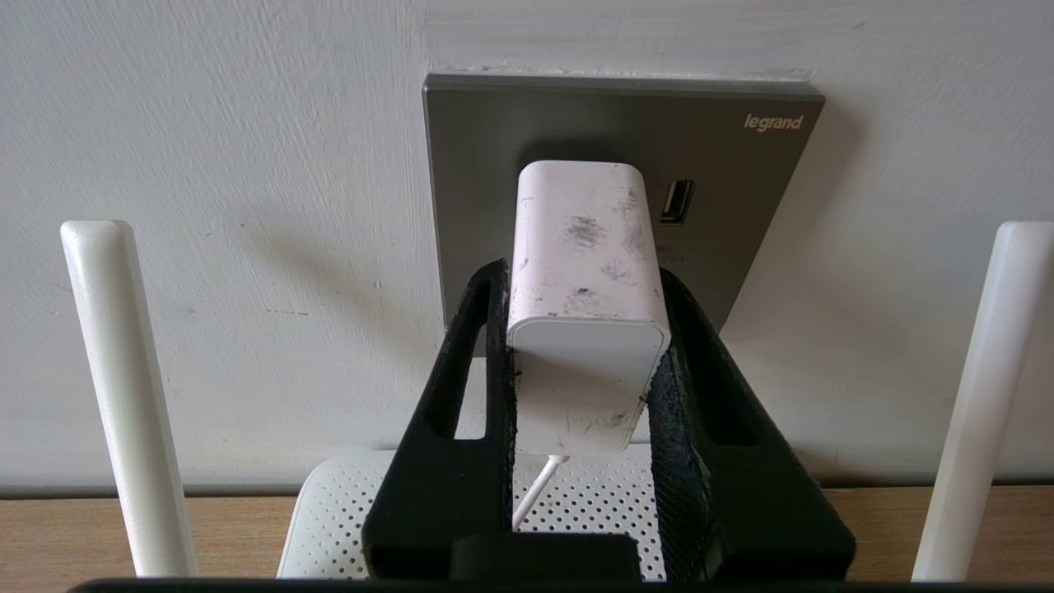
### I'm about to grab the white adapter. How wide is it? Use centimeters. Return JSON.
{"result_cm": 2.9}

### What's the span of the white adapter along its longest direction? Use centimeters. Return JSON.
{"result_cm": 6.8}

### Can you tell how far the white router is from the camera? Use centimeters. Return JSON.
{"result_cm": 20.1}

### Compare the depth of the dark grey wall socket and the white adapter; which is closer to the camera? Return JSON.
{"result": "white adapter"}

